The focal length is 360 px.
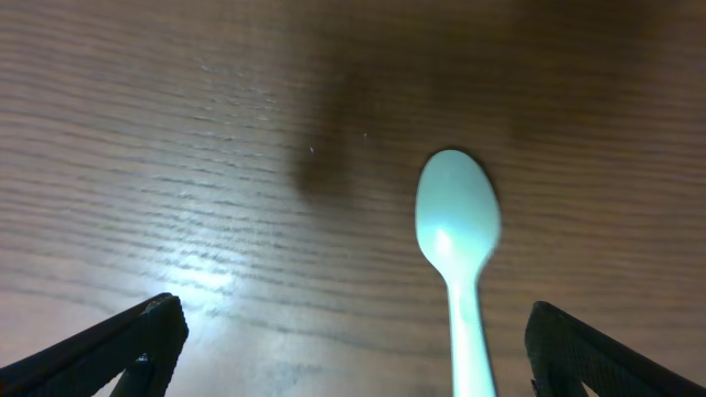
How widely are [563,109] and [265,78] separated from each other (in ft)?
0.386

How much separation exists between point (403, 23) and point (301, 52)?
3.9cm

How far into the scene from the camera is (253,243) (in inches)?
6.07

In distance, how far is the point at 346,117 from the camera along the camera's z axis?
0.141m

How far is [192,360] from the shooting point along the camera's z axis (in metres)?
0.168

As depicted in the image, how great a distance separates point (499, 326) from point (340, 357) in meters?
0.075

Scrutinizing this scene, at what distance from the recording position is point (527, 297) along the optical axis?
16.1cm

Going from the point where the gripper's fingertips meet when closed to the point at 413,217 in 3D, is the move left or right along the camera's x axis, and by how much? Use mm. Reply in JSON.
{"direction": "right", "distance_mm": 27}

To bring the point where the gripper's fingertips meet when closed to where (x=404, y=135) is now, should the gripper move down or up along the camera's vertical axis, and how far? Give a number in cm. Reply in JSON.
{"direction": "up", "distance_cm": 6.0}

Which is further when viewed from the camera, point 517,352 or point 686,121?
point 517,352

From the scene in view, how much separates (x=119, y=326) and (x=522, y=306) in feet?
0.511

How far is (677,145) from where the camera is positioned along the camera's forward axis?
14.4 cm

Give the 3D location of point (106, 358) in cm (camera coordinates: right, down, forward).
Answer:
(-4.7, 3.1, 6.8)

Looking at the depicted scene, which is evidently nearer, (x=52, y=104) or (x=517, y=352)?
(x=52, y=104)

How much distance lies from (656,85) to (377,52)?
11.0 cm

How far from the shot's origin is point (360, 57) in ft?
0.446

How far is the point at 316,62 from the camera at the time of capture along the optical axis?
136mm

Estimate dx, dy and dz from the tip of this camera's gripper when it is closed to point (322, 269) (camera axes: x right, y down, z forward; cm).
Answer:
(-1.2, -0.3, 6.2)

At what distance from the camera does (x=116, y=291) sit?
15.9 cm

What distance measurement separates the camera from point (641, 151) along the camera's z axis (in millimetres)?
145

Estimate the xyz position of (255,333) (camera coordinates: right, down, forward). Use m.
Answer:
(-0.044, 0.063, 0.165)

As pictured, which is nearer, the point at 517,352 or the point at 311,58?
the point at 311,58

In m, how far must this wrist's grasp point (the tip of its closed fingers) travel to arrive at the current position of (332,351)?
0.082

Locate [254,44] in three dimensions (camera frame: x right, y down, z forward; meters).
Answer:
(-0.036, -0.058, 0.134)
